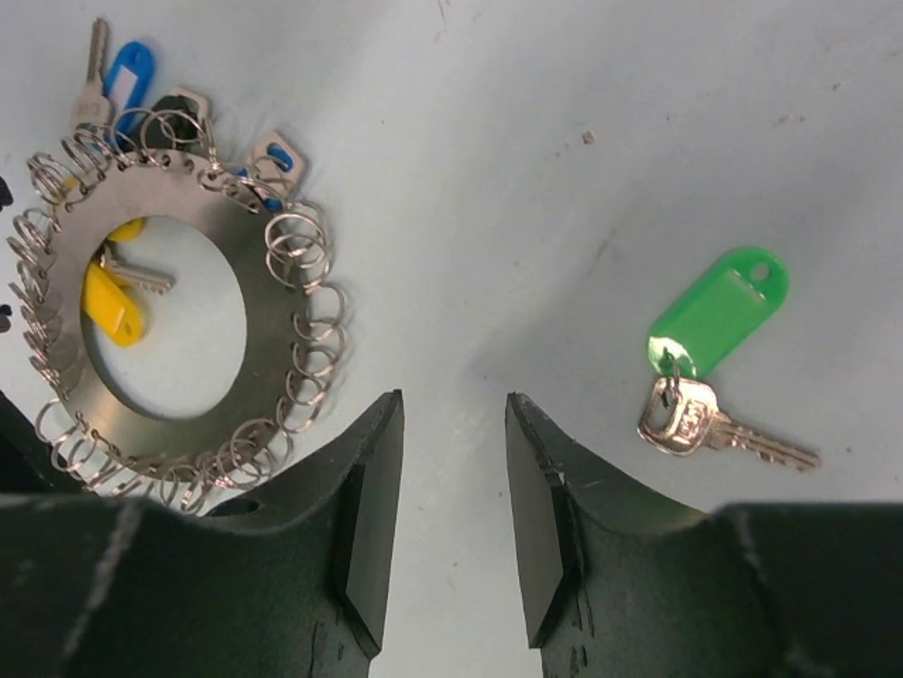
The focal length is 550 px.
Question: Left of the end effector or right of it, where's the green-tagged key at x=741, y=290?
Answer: right

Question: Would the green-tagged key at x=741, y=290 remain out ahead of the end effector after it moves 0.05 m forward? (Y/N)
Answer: N

